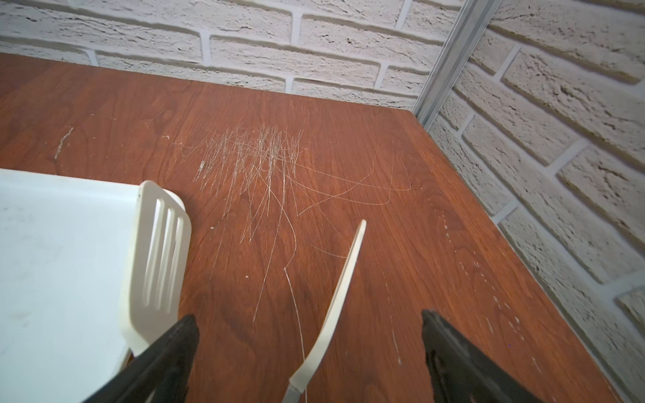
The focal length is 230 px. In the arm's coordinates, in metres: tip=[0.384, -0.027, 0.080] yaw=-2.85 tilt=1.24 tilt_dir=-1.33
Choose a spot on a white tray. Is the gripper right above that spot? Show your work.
White tray: pixel (51, 262)
Where the gripper would land: (294, 361)
Offset right in the picture ≈ -0.166 m
Offset up in the picture ≈ 0.044 m
Picture right, in the arm's axes = (cos(yaw), sin(yaw)) = (cos(-2.85), sin(-2.85)) = (-0.958, -0.287)
Picture up, in the arm's axes = (-sin(yaw), cos(yaw)) = (0.287, -0.958)
Move = offset right * picture right + offset up * picture up = -0.166 * (-0.958, -0.287) + 0.044 * (0.287, -0.958) = (0.172, 0.005) m
New position = tip + move = (0.384, -0.027) + (0.172, 0.005) = (0.556, -0.022) m
Length of the move = sqrt(0.172^2 + 0.005^2) = 0.172 m
Lined up (within 0.02 m)? 0.172 >= 0.02, so no
